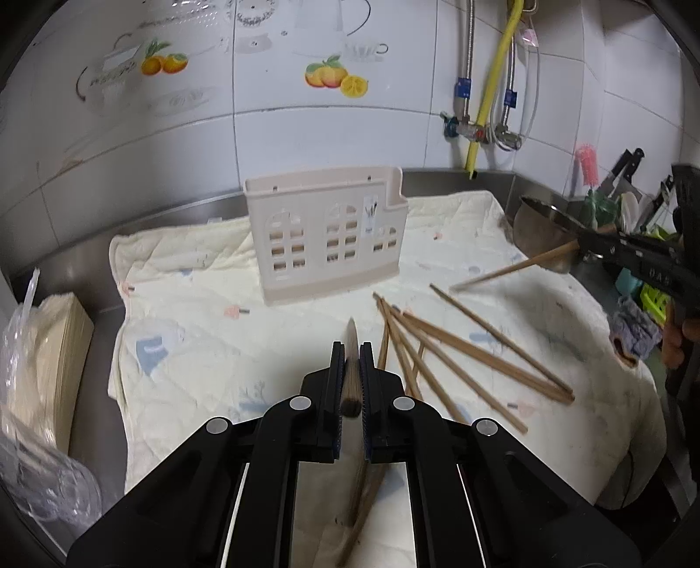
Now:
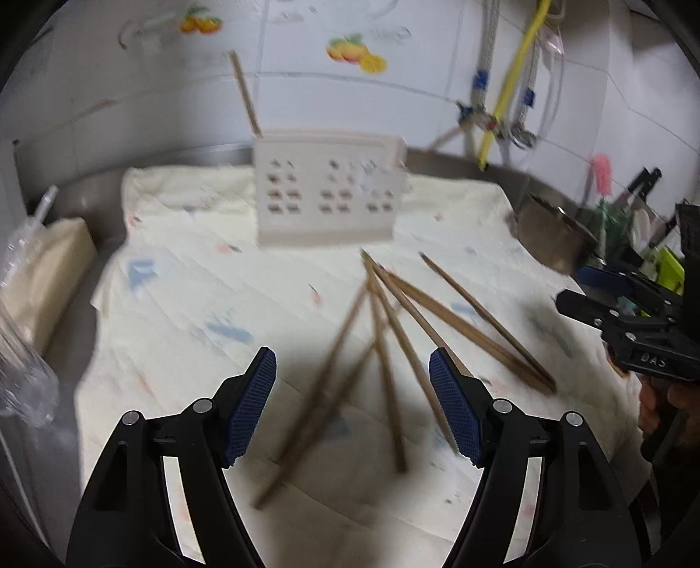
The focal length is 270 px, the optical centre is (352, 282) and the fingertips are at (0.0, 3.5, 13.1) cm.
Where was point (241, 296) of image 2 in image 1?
[263, 364]
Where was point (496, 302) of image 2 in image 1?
[508, 322]
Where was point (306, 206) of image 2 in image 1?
[311, 257]
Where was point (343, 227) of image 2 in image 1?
[351, 272]
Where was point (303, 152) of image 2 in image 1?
[302, 202]
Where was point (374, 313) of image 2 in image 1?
[401, 362]
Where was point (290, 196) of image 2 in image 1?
[295, 251]
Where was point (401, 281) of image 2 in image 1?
[418, 320]
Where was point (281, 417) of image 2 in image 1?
[340, 482]
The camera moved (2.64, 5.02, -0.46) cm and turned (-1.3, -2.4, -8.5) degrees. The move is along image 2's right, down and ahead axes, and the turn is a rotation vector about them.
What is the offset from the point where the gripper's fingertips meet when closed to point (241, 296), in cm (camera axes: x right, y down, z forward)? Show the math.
Match in image 1: (263, 364)
Lens distortion: too large to triangulate
Depth ≈ 26.0 cm
Right of the camera ≈ -11.4 cm
Down from the camera ≈ 1.4 cm
From the fingertips = (right, down, depth) - fingertips = (-11.4, 1.4, 26.0) - (0.0, 3.5, 13.1) = (-11.4, -2.1, 12.9) cm
Between the fingers? no
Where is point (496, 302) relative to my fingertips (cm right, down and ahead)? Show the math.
Match in image 1: (508, 322)
Lens distortion: too large to triangulate
Depth ≈ 30.5 cm
Right of the camera ≈ 18.1 cm
Down from the camera ≈ 2.5 cm
From the fingertips = (right, down, depth) - fingertips = (18.1, 2.5, 30.5) - (0.0, 3.5, 13.1) = (18.1, -1.0, 17.4) cm
Between the fingers? no
